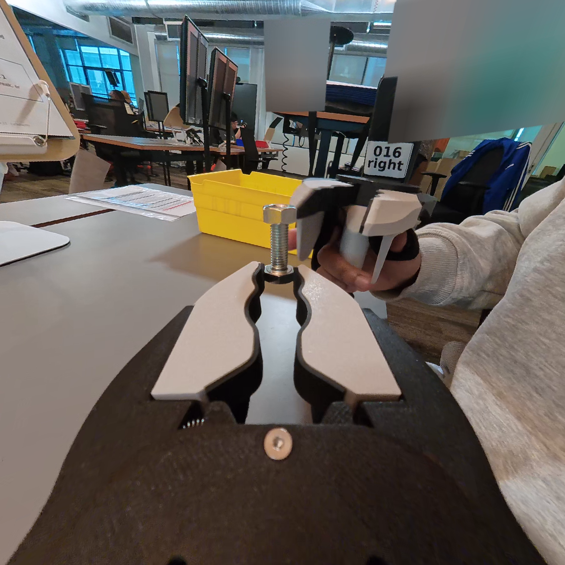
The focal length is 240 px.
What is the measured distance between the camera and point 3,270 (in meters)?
0.293

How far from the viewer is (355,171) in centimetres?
184.6

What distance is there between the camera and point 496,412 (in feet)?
0.589

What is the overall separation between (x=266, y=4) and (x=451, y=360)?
6.015 meters

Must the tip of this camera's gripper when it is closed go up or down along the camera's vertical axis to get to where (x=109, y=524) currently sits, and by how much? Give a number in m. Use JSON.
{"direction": "down", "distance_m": 0.050}

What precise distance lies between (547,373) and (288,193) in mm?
519

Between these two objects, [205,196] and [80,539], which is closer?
[80,539]

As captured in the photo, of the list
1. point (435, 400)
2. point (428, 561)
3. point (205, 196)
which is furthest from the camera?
point (205, 196)

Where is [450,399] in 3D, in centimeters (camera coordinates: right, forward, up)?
(4.4, 6.2, -3.1)

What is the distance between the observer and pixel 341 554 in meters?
0.037

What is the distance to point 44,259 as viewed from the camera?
32.5cm

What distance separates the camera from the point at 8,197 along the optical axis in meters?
2.592

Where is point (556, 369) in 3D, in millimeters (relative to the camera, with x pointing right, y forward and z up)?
(180, 155, -57)

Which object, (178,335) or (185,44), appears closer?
(178,335)

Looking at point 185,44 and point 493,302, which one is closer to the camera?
point 493,302

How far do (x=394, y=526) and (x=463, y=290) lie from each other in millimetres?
328

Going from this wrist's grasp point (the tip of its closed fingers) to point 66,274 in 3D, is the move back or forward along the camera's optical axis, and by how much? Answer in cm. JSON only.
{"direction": "forward", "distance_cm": 15.9}

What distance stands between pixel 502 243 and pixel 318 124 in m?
1.587

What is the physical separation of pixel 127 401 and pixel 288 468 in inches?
1.76

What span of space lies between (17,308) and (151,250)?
0.175 m

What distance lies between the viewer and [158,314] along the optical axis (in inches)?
10.22

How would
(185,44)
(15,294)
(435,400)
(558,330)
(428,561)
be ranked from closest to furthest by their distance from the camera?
(428,561) → (435,400) → (558,330) → (15,294) → (185,44)

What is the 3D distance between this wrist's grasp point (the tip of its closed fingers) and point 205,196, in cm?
33.7

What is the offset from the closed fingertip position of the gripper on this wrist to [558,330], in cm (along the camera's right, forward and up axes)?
(18.2, 1.1, -4.1)

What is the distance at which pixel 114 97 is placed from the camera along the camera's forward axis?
3.531 meters

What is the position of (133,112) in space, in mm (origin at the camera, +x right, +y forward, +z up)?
(-2091, 3320, 2376)

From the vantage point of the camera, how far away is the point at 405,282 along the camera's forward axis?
0.270 metres
